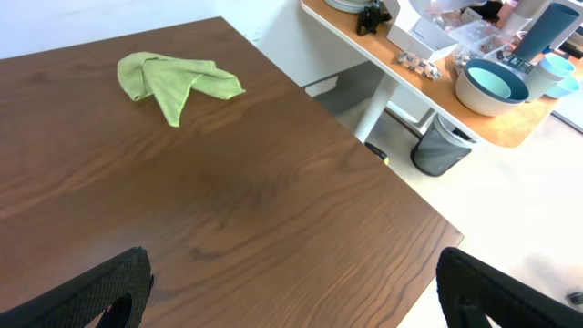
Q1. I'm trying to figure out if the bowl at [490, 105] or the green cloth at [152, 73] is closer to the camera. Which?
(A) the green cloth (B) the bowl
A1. A

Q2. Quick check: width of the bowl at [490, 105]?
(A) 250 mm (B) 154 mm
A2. B

